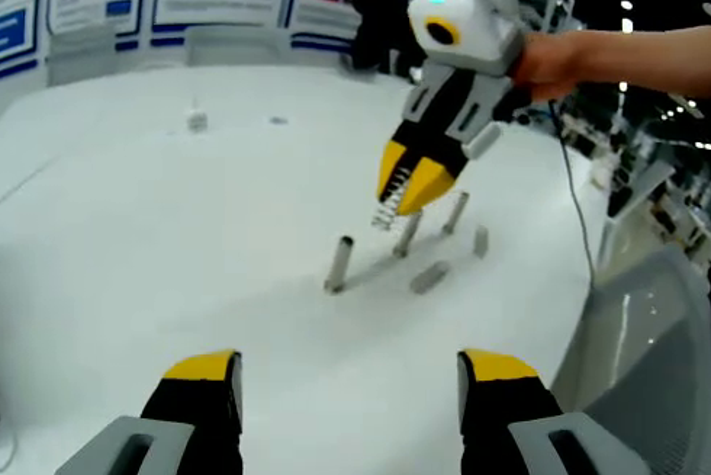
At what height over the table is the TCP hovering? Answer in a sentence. I'd estimate 0.10m.
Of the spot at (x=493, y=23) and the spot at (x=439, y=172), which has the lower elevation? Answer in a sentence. The spot at (x=439, y=172) is lower.
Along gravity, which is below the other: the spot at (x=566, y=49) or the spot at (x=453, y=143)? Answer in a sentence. The spot at (x=453, y=143) is lower.
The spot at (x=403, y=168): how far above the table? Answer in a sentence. Its height is 0.12m.
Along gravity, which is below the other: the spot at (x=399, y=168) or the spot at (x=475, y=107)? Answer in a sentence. The spot at (x=399, y=168) is lower.
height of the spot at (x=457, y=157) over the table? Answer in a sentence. It's 0.14m up.
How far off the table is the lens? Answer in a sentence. It's 0.21m up.
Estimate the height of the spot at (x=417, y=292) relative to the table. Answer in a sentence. It's 0.00m up.
